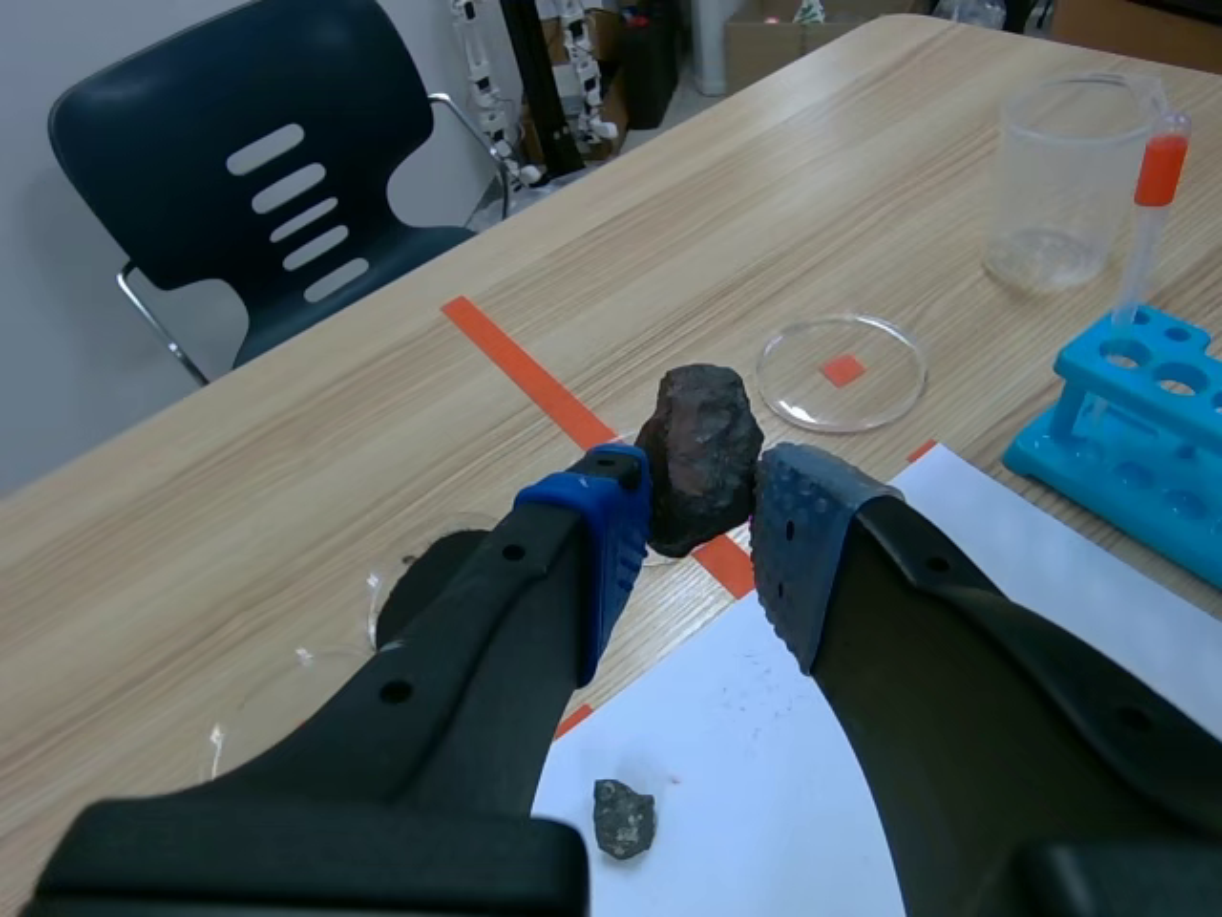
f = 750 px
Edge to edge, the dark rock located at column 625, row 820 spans 2.3 centimeters.
